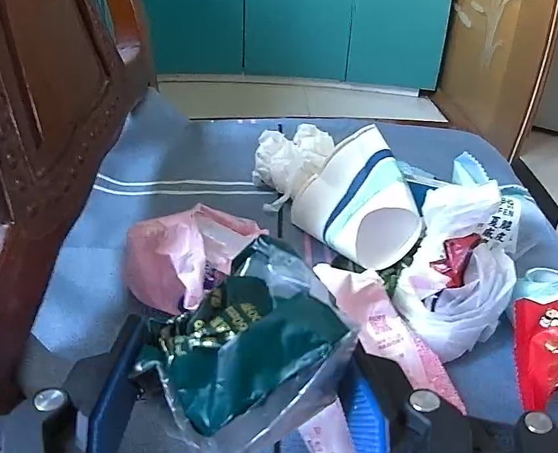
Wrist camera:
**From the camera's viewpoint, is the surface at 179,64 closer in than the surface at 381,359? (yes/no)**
No

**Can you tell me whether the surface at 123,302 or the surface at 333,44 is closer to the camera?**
The surface at 123,302

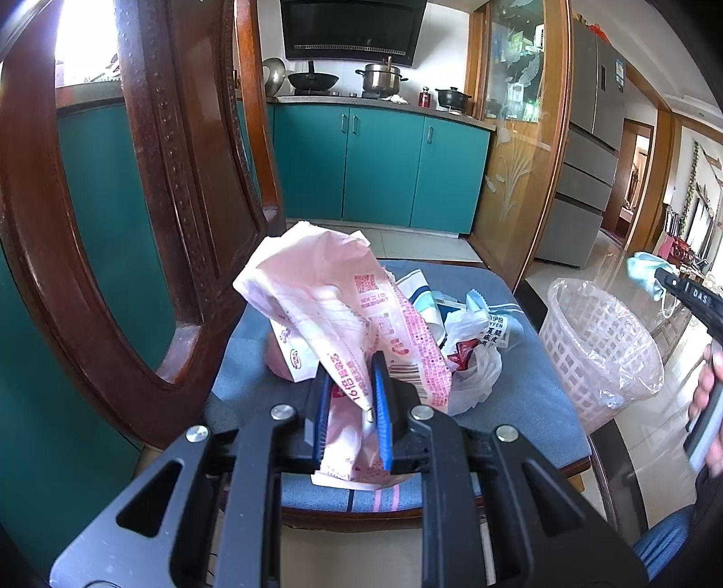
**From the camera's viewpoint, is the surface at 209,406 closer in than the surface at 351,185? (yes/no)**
Yes

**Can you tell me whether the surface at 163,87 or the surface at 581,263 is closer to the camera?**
The surface at 163,87

